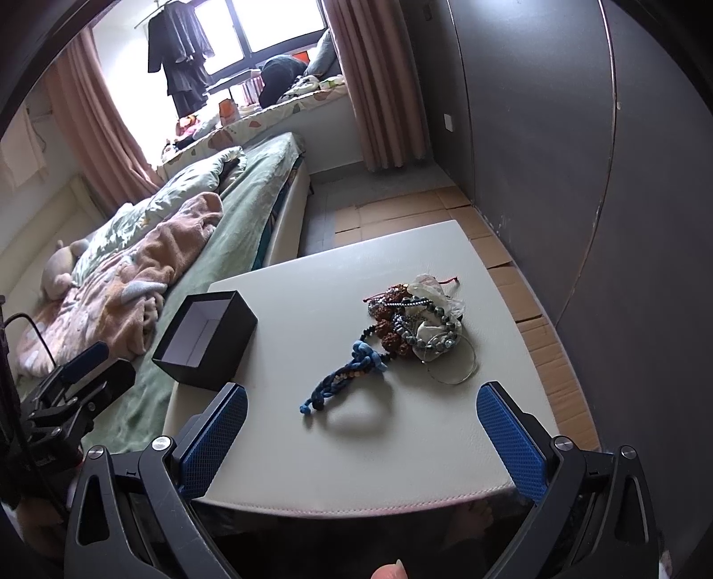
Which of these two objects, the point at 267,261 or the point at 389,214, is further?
the point at 389,214

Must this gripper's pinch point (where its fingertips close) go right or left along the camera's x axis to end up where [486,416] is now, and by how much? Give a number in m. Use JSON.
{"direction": "right", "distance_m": 0.048}

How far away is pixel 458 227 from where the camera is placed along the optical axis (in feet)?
1.229

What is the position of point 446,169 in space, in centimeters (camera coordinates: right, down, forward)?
(50.6, -80.5, 141.9)

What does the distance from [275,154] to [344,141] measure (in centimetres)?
67.4

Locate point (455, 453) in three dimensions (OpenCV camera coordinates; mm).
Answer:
(77, 119, 191)

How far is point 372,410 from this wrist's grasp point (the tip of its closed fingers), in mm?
125

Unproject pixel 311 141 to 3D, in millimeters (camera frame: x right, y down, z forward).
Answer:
(-313, -1054, 1511)

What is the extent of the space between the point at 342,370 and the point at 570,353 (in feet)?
2.288

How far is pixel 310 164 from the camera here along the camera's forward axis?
1631 mm

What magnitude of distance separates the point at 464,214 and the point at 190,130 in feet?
7.883

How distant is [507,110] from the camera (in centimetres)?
57.7

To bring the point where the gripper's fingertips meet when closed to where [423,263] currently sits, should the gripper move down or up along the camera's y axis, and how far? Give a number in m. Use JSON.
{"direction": "up", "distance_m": 0.092}

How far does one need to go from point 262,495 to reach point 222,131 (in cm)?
194.5

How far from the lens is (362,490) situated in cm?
18.9

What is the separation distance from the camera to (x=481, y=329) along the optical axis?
26.0cm

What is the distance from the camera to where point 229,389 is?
9.5cm

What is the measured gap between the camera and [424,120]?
4.549 feet

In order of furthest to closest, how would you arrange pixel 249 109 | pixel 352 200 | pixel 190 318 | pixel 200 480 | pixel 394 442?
pixel 249 109 → pixel 352 200 → pixel 190 318 → pixel 394 442 → pixel 200 480

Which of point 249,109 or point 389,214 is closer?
point 389,214

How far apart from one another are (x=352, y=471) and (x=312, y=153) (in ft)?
5.924

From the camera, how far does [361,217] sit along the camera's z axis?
1.326 meters

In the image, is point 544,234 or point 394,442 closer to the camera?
point 394,442

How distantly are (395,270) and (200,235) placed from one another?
486mm

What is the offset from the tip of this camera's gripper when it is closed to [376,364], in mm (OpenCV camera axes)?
(13, 15, 116)

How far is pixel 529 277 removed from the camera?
0.793 meters

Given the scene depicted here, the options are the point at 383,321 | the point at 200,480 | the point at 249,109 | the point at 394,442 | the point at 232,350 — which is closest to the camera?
the point at 200,480
